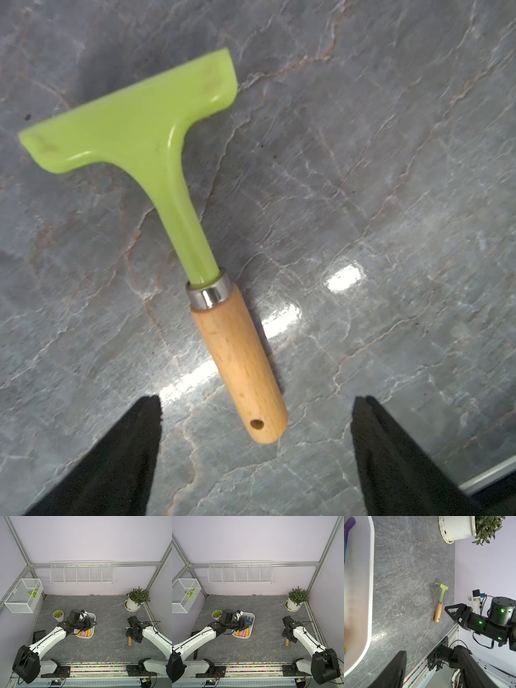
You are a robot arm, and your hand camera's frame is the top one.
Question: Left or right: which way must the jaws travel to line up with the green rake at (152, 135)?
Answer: left

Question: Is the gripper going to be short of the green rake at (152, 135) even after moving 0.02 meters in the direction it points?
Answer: yes

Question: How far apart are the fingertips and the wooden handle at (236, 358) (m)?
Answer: 0.033

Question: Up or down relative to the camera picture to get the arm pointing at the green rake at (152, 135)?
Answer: up

